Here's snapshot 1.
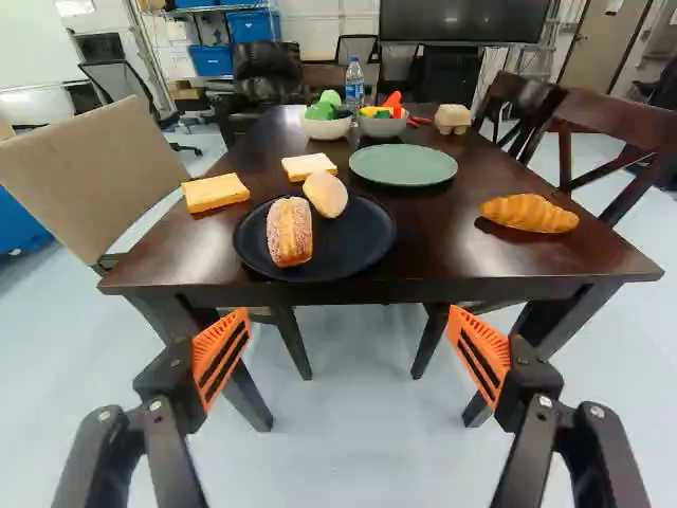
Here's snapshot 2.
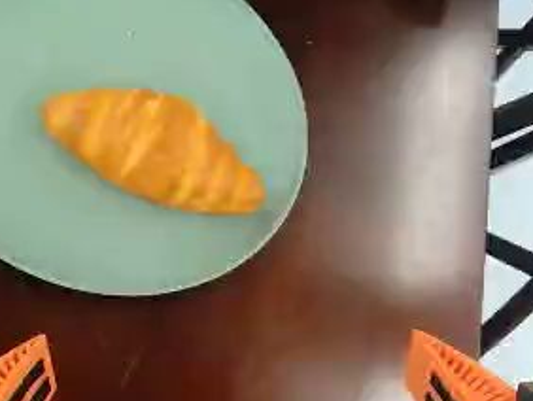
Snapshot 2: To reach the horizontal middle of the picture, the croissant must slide right.
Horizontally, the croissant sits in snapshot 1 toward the right.
